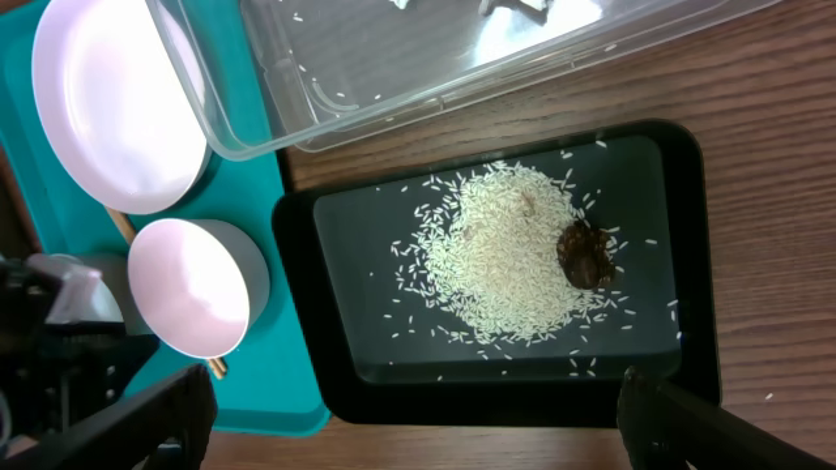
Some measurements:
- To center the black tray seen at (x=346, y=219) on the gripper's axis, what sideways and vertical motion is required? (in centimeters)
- 5.4 cm left and 5.7 cm down
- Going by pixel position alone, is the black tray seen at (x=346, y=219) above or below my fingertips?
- Above
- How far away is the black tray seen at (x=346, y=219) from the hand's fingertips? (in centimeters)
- Roughly 24.6 cm
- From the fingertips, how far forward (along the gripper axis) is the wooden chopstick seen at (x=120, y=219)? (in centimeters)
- Roughly 29.3 cm
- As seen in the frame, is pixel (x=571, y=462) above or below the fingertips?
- Below
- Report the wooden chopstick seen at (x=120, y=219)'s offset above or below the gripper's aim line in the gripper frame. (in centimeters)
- 8.2 cm down
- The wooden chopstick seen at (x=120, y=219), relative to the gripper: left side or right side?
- Left
